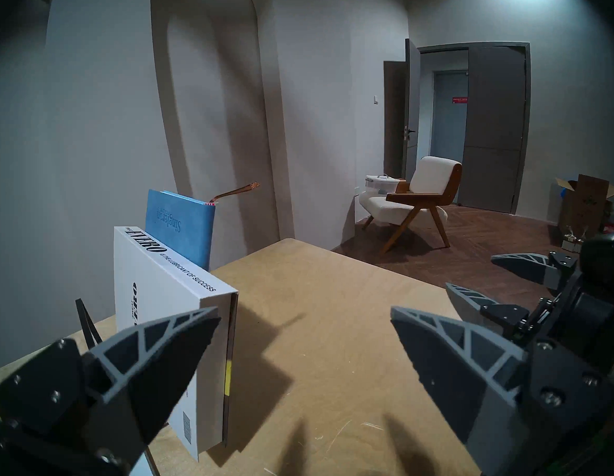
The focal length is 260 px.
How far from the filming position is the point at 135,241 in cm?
26.1

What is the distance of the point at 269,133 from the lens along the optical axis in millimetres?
1786

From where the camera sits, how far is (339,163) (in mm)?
2200

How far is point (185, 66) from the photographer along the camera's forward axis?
4.231ft

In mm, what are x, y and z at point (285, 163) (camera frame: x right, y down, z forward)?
(-152, -526, 1786)

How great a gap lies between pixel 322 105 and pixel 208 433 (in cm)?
208.0

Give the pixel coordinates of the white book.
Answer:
(169, 300)

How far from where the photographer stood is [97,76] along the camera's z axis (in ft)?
2.831

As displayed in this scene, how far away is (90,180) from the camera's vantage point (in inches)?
37.70

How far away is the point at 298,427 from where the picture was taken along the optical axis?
0.258m

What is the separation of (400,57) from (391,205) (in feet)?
7.703

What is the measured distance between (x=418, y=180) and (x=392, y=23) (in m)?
2.154

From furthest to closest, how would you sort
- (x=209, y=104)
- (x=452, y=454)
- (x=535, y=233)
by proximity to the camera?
1. (x=535, y=233)
2. (x=209, y=104)
3. (x=452, y=454)

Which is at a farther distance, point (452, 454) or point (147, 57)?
point (147, 57)

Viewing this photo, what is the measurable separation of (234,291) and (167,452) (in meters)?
0.223

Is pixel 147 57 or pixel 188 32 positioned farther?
pixel 188 32

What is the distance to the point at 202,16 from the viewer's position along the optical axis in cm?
126.5

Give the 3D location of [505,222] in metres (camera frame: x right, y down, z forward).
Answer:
(2.356, -0.183, 2.742)
